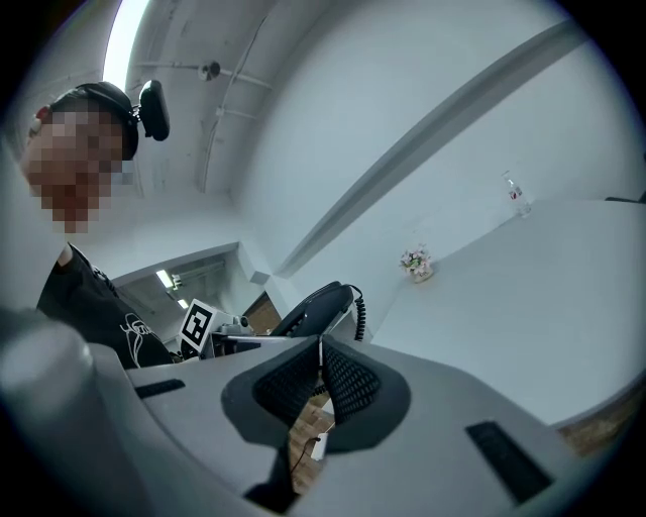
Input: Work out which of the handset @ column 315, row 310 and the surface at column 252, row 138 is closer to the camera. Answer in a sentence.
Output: Out of the handset @ column 315, row 310 and the surface at column 252, row 138, closest to the camera is the handset @ column 315, row 310.
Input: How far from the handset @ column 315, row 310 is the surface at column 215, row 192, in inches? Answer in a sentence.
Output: The straight-line distance between the surface at column 215, row 192 and the handset @ column 315, row 310 is 111.4 inches.
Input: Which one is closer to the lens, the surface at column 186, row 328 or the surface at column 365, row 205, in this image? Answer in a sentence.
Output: Between the surface at column 186, row 328 and the surface at column 365, row 205, the one more in the foreground is the surface at column 186, row 328.
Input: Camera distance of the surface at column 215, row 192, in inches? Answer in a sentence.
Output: Measured from the camera, the surface at column 215, row 192 is 82.9 inches away.
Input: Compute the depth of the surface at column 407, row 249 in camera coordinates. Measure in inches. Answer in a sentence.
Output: Relative to the camera, the surface at column 407, row 249 sits at a depth of 39.2 inches.
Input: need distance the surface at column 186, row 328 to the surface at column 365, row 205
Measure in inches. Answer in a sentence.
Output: The distance separating the surface at column 186, row 328 and the surface at column 365, row 205 is roughly 47.2 inches.
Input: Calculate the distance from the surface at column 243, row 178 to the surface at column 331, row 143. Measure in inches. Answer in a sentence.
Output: In the real scene, the surface at column 243, row 178 and the surface at column 331, row 143 are separated by 61.3 inches, point to point.
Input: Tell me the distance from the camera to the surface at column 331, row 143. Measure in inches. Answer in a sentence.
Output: The surface at column 331, row 143 lies at roughly 39.4 inches from the camera.
